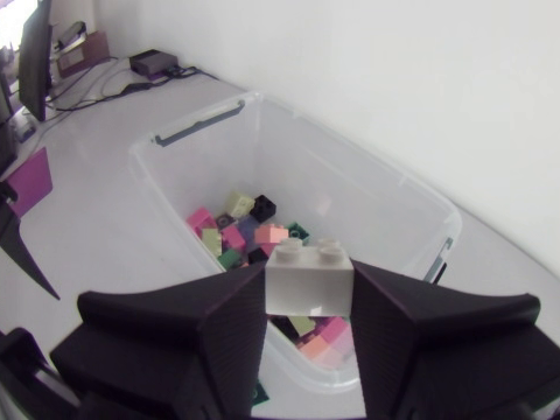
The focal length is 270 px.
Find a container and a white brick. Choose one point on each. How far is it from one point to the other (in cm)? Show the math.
Container: pixel (335, 152), depth ≈ 27.3 cm
White brick: pixel (308, 277), depth ≈ 9.2 cm
Offset in the image plane ≈ 7.9 cm
Depth offset = 27.3 - 9.2 = 18.1 cm
Straight-line distance = √(offset in the image plane² + depth offset²) = √(7.9² + 18.1²) = 19.7 cm
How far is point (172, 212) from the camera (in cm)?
17.4
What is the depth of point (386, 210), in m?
0.260
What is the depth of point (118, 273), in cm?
29.5
